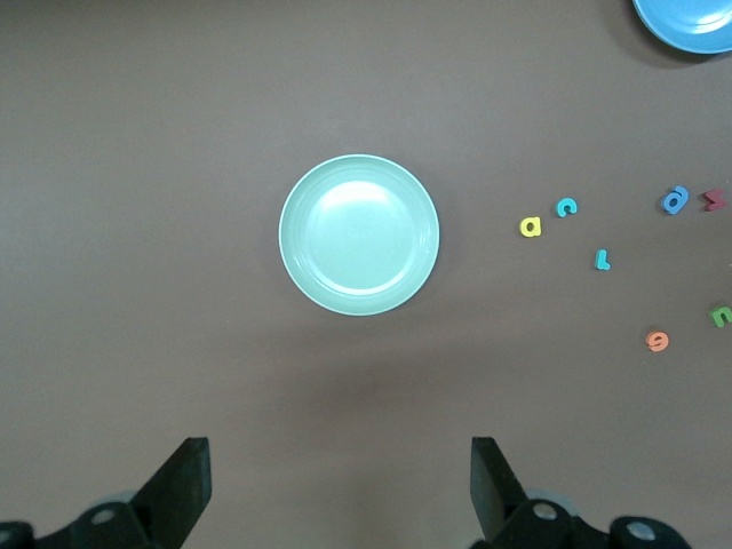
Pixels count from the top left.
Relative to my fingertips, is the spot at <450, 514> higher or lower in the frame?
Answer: lower
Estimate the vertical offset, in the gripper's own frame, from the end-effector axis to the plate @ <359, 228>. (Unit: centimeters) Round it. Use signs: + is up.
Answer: 9
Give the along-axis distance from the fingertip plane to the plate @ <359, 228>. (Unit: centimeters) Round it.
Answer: 41
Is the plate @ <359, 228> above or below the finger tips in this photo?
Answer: above
